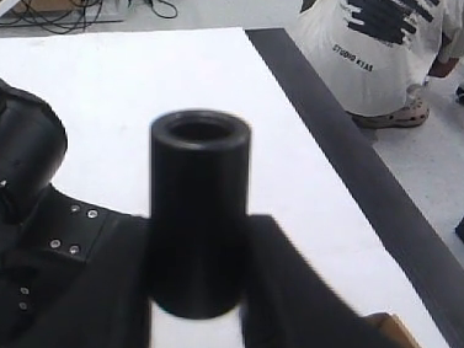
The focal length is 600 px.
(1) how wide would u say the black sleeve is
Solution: Close to 17 mm.
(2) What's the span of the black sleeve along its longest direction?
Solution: That's around 37 mm.
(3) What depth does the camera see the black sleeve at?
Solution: The camera is 101 mm from the black sleeve.
